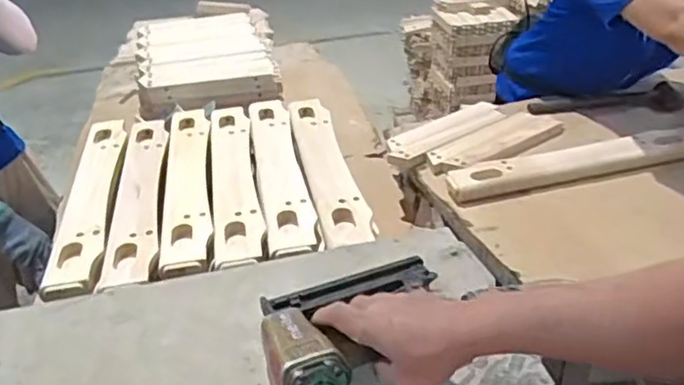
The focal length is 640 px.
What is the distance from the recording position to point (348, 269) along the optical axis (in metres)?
0.78

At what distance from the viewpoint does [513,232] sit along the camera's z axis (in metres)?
1.03

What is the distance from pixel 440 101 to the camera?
2495 millimetres

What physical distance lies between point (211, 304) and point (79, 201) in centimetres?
37.3

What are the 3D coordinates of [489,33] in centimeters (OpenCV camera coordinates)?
(52.1, -56.2, 227.4)

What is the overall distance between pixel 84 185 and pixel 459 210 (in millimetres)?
618

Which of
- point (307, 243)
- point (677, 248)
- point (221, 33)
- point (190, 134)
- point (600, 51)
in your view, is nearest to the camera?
point (307, 243)

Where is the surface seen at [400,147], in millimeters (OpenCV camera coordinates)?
(113, -88, 1237)

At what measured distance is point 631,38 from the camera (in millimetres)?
1261

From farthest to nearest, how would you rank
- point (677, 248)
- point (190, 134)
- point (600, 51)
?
point (600, 51) → point (190, 134) → point (677, 248)

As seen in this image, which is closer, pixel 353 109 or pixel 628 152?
pixel 628 152

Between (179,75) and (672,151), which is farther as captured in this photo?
(179,75)

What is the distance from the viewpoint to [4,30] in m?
1.16

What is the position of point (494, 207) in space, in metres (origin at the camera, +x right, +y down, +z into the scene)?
(0.260, 0.026, 1.096)

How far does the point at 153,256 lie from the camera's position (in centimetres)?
85.0

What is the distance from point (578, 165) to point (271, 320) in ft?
2.44

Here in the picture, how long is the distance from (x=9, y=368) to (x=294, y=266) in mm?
323

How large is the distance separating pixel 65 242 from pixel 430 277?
1.691 feet

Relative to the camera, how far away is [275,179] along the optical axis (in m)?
0.99

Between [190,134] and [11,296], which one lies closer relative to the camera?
[190,134]

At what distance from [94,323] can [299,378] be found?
0.923ft

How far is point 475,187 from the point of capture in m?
1.11

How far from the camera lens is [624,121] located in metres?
1.37
